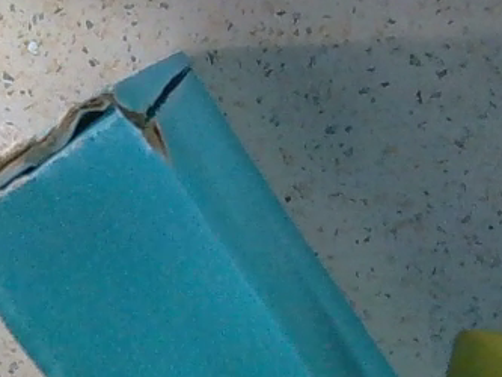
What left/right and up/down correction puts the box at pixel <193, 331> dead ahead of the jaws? 0.1 centimetres left, 2.0 centimetres up.
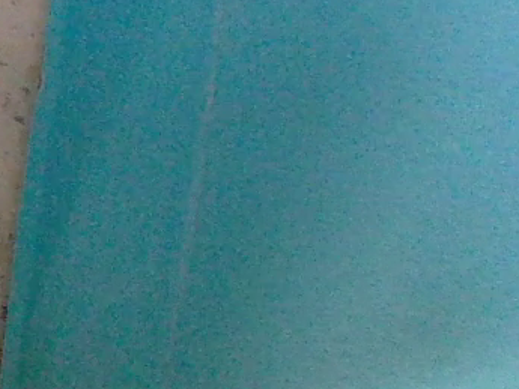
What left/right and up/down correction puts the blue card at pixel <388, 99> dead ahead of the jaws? 2.0 centimetres right, 3.5 centimetres up.
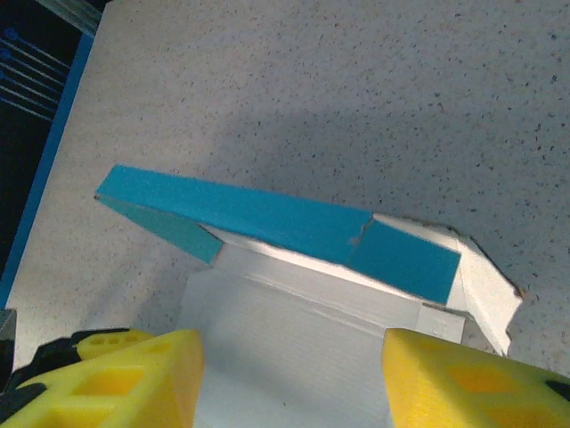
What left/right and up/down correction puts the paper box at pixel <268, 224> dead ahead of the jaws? 1.0 centimetres left, 0.2 centimetres up.
